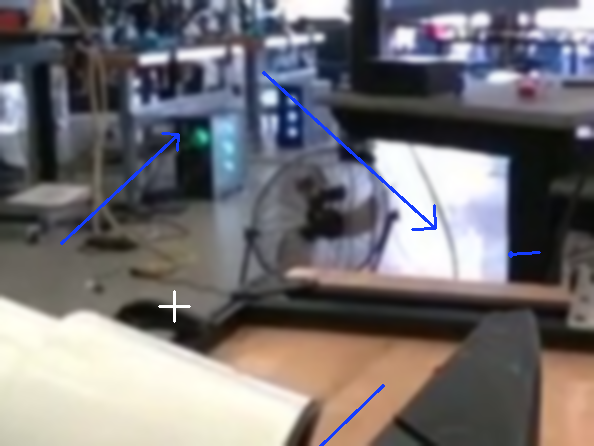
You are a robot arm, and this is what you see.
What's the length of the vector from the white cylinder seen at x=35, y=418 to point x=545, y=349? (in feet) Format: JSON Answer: {"estimate_ft": 1.7}
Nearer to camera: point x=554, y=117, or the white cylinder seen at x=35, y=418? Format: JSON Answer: {"estimate": "white cylinder seen at x=35, y=418"}
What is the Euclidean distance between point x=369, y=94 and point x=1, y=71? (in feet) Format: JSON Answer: {"estimate_ft": 11.5}
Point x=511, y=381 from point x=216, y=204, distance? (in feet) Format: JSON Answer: {"estimate_ft": 15.1}
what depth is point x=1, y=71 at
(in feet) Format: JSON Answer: {"estimate_ft": 15.0}
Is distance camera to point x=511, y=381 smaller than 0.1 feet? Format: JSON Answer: {"estimate": false}
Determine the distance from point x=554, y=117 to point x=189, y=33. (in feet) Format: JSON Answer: {"estimate_ft": 12.8}
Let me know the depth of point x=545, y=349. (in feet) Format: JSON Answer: {"estimate_ft": 2.5}
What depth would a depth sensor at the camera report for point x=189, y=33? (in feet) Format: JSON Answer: {"estimate_ft": 16.0}
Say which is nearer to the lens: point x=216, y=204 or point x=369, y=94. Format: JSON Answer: {"estimate": "point x=369, y=94"}
